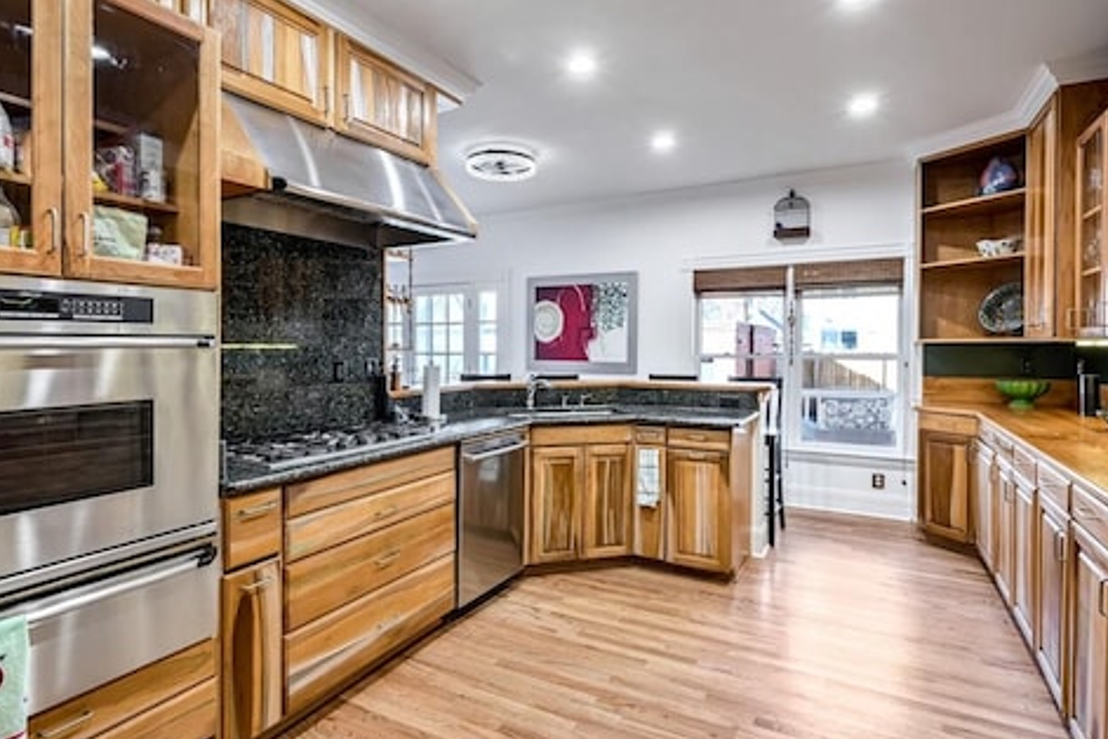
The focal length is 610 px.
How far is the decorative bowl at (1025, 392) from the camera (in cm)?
409.0
